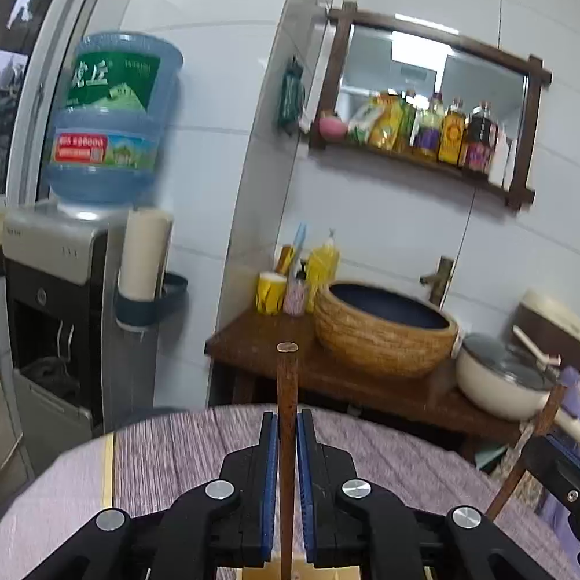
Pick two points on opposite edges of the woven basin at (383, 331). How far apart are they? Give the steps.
Actual size ≈ 34.7 cm
Edge pixels: (314, 310), (450, 354)
Size in the image = √((450 − 314)² + (354 − 310)²) = 143 px
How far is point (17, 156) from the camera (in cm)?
59.8
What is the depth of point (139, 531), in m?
0.07
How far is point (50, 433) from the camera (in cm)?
74.7
